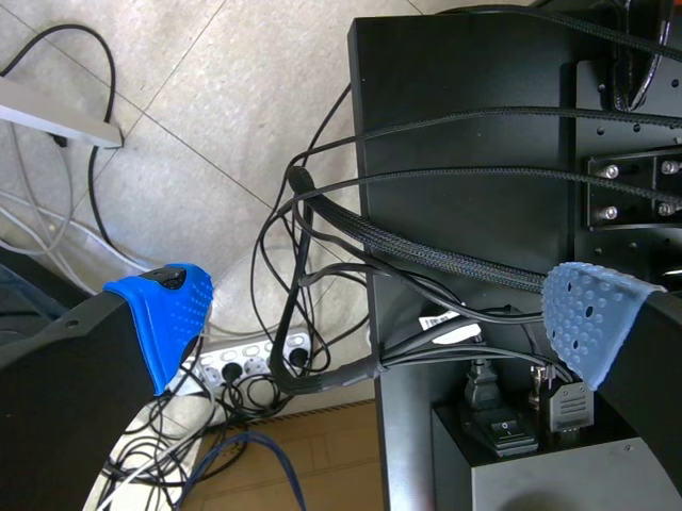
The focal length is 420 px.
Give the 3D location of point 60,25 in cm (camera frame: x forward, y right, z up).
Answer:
(74.9, -51.3, 43.3)

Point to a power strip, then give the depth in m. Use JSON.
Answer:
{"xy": [250, 357], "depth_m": 0.829}

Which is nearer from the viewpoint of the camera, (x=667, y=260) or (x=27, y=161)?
(x=667, y=260)

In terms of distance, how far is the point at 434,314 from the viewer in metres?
0.33

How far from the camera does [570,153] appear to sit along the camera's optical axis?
0.32 meters

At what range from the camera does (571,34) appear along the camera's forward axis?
0.31m

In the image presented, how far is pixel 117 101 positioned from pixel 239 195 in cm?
28.1

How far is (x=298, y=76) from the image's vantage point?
81.3 cm

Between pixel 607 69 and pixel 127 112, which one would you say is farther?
pixel 127 112

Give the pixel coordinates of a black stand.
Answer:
[469, 160]

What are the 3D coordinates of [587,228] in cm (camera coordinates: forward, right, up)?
(32.9, 19.2, 2.8)

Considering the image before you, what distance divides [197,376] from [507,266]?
0.71 m

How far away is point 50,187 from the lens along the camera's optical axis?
0.80 m

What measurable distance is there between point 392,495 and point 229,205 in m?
0.64

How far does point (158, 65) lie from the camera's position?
0.78m

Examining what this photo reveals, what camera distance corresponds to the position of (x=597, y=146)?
320 millimetres

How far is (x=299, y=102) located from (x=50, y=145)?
480 mm

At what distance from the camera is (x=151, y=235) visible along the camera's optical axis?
0.84 m

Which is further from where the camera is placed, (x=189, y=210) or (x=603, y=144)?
(x=189, y=210)
